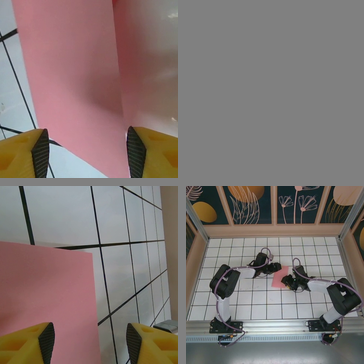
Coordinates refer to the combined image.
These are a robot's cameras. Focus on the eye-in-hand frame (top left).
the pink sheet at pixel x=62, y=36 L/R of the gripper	left
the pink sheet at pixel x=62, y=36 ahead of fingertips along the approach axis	5.4 centimeters
